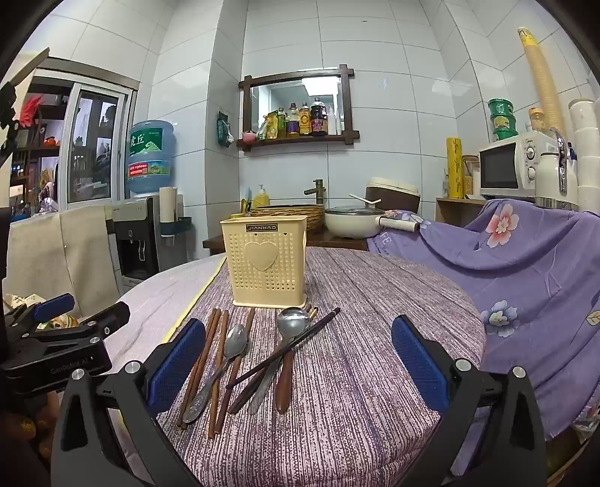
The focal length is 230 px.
Prompt: Compared with point (291, 159), is the holder at (267, 259) closer to the camera?
Response: yes

Prompt: I'm checking: point (342, 165) further than 60 centimetres from the camera?
Response: yes

Prompt: how much further back is point (105, 283) compared to point (340, 256)
Give it in cm. No need to be exact. Don't use digits.
Response: eighteen centimetres

